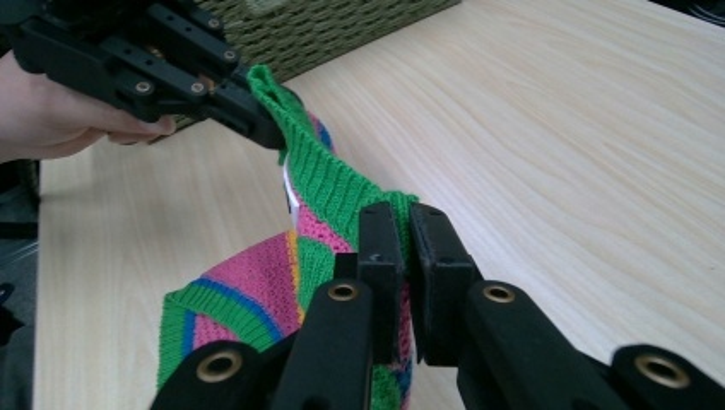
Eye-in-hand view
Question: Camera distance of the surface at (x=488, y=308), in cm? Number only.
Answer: 6.3

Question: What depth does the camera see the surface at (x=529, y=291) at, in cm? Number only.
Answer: 22.0

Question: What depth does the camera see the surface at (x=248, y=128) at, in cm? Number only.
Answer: 18.9

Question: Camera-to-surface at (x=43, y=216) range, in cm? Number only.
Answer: 33.4

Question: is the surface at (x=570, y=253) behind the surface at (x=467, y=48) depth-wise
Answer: No.

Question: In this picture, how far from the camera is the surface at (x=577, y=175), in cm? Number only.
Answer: 26.1

